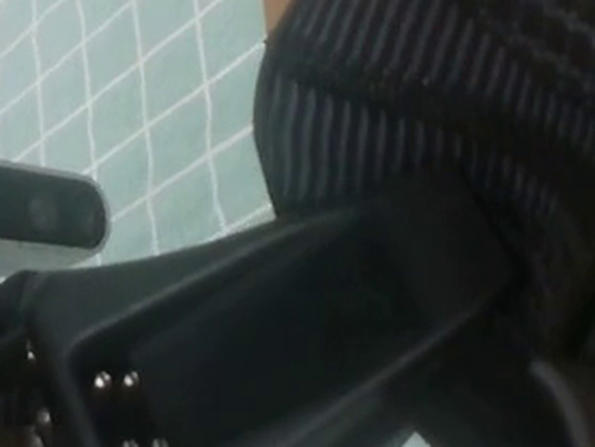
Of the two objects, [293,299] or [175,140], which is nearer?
[293,299]

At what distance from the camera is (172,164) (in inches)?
24.72

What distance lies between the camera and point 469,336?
0.684ft

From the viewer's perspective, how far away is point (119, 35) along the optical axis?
0.683 m

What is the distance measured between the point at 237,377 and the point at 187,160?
415 mm

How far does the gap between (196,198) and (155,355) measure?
0.403 m

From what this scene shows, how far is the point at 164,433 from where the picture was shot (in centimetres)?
21.0

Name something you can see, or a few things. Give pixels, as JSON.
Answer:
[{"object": "shoe", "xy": [495, 39]}]

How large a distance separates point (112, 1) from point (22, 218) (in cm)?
44.6

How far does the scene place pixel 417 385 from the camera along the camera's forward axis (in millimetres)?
212

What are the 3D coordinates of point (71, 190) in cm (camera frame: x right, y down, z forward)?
(-4.9, -0.7, 28.3)

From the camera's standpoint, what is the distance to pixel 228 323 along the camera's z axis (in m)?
0.212

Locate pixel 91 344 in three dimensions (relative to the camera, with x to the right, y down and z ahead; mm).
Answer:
(-33, 20, 208)

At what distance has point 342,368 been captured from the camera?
0.696ft

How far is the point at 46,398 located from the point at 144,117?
454mm

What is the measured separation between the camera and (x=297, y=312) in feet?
0.701
